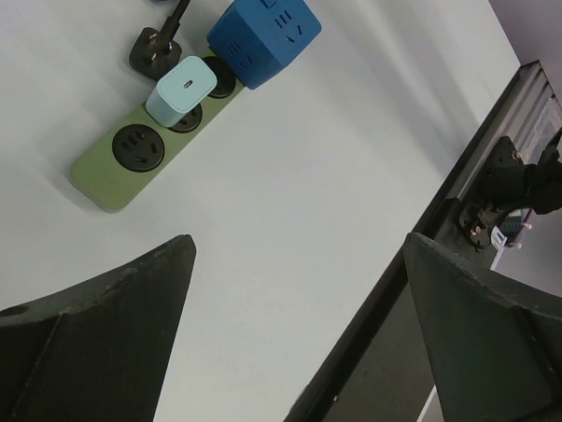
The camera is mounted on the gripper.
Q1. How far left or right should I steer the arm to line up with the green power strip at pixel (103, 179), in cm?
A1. 14.1 cm to the left to line up with the green power strip at pixel (103, 179).

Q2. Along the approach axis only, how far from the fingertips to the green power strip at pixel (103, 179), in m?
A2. I'd say 0.097 m.

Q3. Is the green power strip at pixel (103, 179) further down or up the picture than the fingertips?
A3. In the picture, the green power strip at pixel (103, 179) appears further up.

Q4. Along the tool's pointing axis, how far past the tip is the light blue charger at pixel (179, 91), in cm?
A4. I'd say 13.9 cm.

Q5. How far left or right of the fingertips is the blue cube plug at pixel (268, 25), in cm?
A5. Should be 2.3 cm to the left.

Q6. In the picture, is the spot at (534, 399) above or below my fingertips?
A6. In the picture, the spot at (534, 399) is below the fingertips.

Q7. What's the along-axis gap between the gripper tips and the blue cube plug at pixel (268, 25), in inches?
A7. About 7.7 in, forward only.

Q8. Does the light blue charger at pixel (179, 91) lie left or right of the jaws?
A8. The light blue charger at pixel (179, 91)? left.

